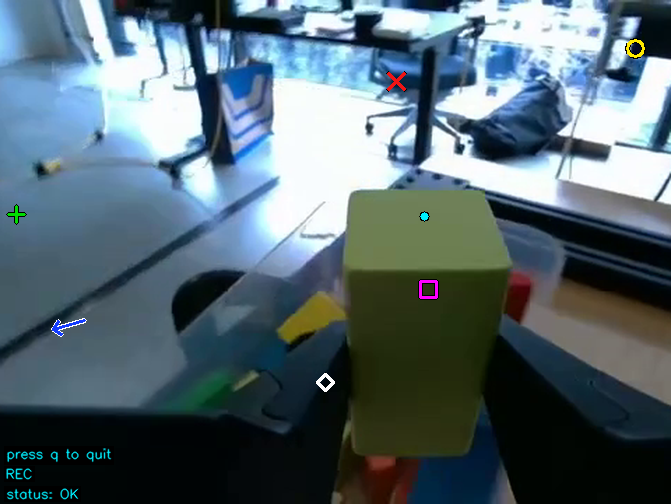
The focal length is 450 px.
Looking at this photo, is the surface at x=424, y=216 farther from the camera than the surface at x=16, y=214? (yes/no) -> No.
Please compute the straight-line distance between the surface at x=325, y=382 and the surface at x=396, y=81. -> It comes to 2595 mm.
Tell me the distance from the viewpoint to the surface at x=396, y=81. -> The depth is 2462 mm.
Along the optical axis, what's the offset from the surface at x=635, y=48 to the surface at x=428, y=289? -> I'd say -529 mm.
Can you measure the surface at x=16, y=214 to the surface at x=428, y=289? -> ~2540 mm
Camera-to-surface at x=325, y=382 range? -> I'd estimate 69 mm.
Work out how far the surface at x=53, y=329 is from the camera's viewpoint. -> Around 1518 mm.
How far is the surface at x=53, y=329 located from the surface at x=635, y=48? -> 1711 mm or so.
